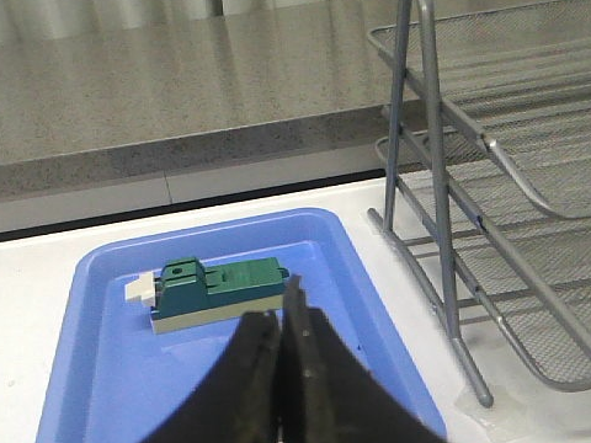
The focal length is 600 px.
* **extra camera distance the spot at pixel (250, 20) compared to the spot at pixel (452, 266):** 65.7 centimeters
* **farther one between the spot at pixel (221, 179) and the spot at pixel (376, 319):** the spot at pixel (221, 179)
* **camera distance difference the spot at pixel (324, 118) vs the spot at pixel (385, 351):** 23.6 centimeters
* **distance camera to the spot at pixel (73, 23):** 111.7 centimeters
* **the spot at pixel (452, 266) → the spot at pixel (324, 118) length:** 28.9 centimeters
